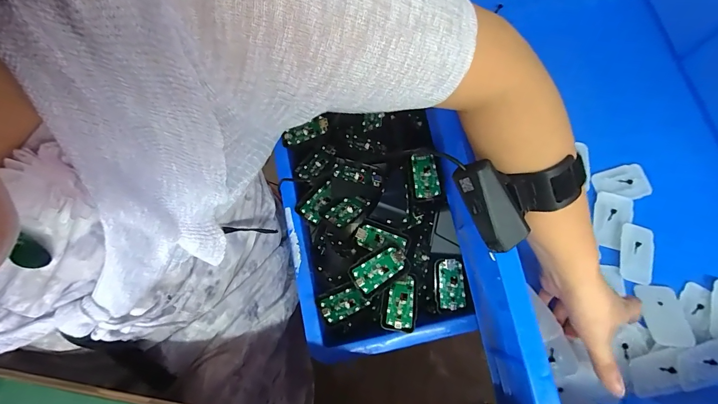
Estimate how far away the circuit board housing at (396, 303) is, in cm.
43.3
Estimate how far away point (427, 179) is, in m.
0.462
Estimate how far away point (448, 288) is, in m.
0.451
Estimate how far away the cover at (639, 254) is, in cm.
42.3
